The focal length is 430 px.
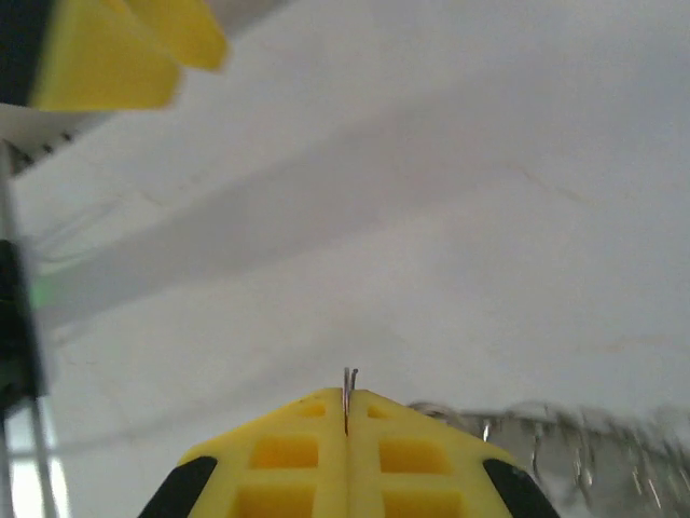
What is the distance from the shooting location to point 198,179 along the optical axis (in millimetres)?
427

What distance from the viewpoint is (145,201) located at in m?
0.433

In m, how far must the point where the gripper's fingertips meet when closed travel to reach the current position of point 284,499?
0.036

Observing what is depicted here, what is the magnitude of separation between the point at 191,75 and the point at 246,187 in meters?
0.236

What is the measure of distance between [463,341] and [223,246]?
0.217m

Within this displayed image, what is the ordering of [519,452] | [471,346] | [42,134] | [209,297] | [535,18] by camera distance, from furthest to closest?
[42,134], [535,18], [209,297], [471,346], [519,452]

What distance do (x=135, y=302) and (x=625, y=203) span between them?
39.3 cm

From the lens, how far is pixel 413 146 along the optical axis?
37.3 cm

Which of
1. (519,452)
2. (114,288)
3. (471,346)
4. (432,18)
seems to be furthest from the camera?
(432,18)

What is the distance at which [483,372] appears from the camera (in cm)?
26.2

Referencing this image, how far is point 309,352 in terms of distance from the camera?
300 millimetres

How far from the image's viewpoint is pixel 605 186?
30.5cm

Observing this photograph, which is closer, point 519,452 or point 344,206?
point 519,452

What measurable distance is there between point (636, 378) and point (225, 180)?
36.3cm

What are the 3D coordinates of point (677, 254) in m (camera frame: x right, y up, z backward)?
(0.214, 0.003, -0.268)

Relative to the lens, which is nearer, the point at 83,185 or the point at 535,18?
the point at 535,18

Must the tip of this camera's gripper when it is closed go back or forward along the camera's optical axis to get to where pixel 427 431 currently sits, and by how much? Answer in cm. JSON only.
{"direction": "back", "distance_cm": 2.2}

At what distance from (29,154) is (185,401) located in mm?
484

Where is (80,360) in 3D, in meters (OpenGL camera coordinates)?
(-0.219, -0.085, -0.351)

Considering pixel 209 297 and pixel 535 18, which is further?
pixel 535 18

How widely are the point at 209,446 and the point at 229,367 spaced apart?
0.256 m

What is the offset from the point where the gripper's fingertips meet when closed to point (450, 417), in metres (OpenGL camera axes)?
(0.063, -0.062, -0.161)

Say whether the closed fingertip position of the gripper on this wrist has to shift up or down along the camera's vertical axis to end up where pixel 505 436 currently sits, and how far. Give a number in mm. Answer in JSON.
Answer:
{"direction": "down", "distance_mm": 68}

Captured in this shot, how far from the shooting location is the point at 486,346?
10.62 inches

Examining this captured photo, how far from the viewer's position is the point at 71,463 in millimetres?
306

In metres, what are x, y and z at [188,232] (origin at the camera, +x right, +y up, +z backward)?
(-0.144, 0.025, -0.393)

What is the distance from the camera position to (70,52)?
0.111 metres
